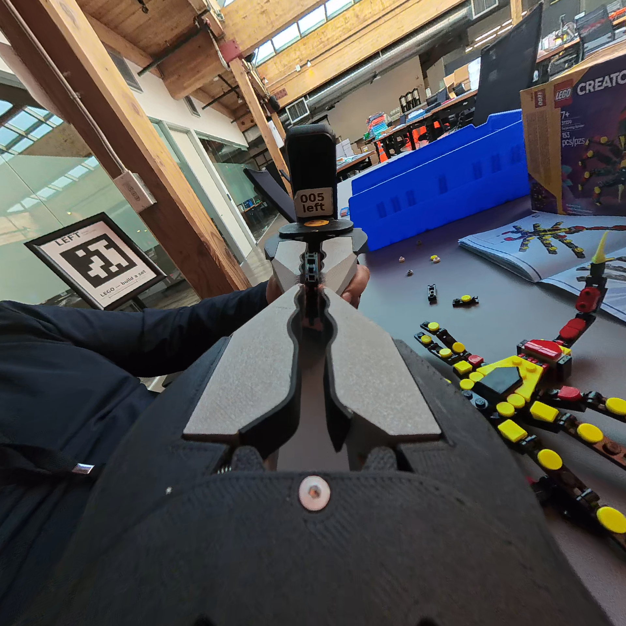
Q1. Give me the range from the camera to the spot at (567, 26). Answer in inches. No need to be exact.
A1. From the lens, the spot at (567, 26) is about 140 in away.

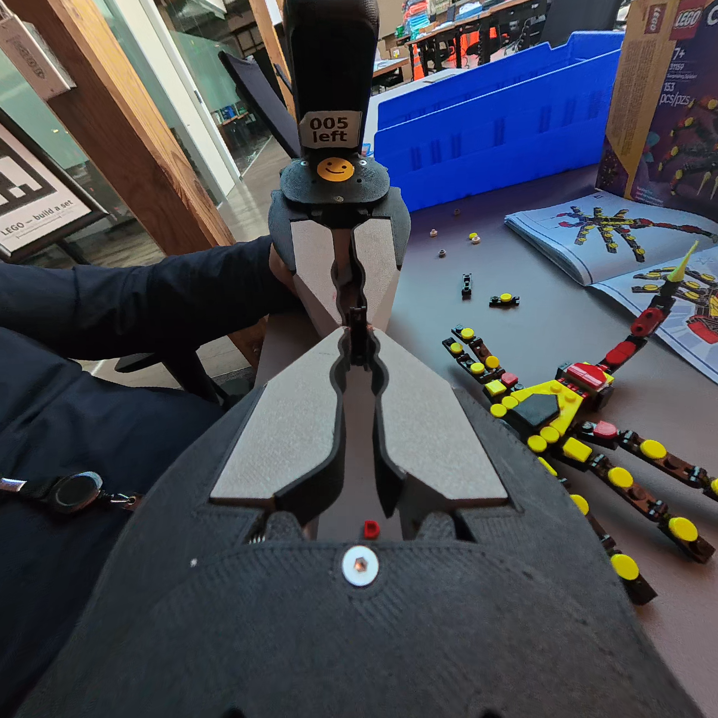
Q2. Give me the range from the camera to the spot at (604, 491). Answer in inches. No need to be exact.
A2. From the lens, the spot at (604, 491) is about 6 in away.

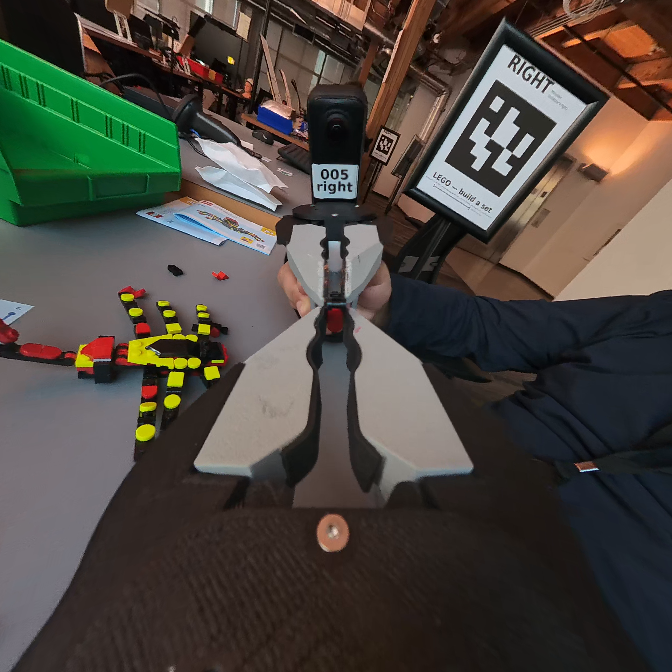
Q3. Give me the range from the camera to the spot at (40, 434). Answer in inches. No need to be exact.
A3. From the lens, the spot at (40, 434) is about 6 in away.

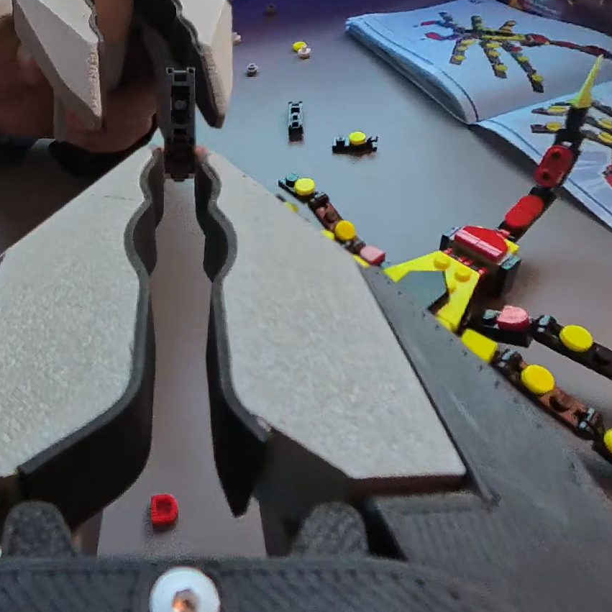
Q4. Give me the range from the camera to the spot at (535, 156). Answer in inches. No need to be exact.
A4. From the lens, the spot at (535, 156) is about 11 in away.

